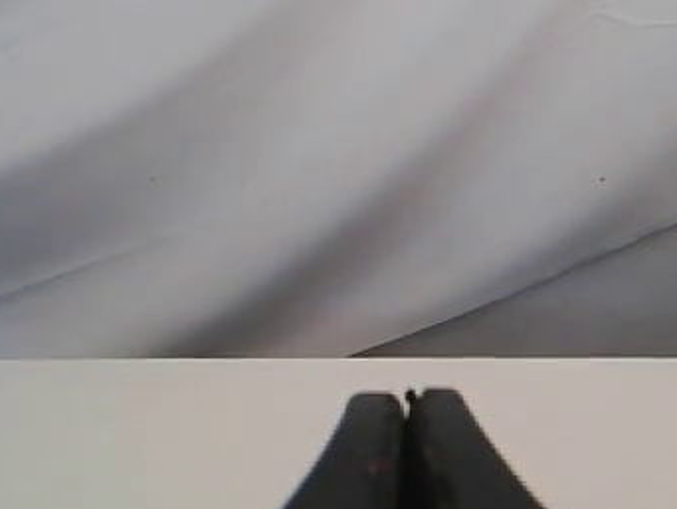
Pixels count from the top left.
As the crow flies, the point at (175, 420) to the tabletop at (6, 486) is 10.9 cm.
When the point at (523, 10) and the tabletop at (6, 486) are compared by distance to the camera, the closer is the tabletop at (6, 486).
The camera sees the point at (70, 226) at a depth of 94.7 cm.
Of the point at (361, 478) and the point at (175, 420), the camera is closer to the point at (361, 478).
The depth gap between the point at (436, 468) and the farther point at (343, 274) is 86.3 cm.
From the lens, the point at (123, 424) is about 64.0 cm away.
